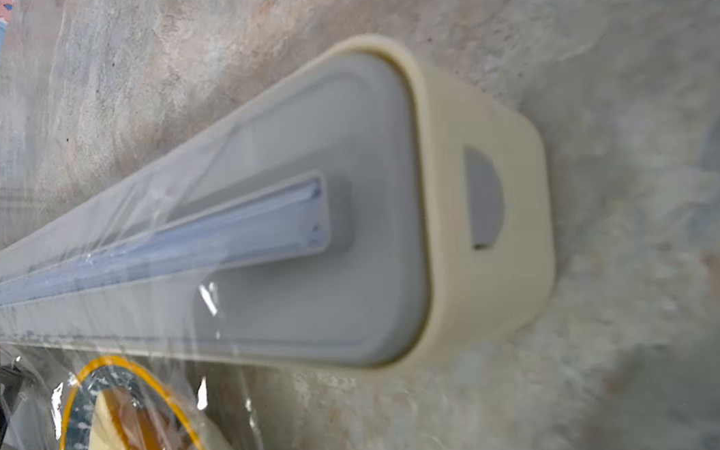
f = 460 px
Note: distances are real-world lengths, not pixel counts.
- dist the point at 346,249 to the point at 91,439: 17.9 cm
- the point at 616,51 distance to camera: 11.8 cm
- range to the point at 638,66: 11.5 cm
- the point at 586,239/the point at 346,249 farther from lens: The point at 586,239
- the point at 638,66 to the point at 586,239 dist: 3.5 cm
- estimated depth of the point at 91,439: 18.2 cm
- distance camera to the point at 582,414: 11.6 cm
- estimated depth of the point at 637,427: 11.0 cm
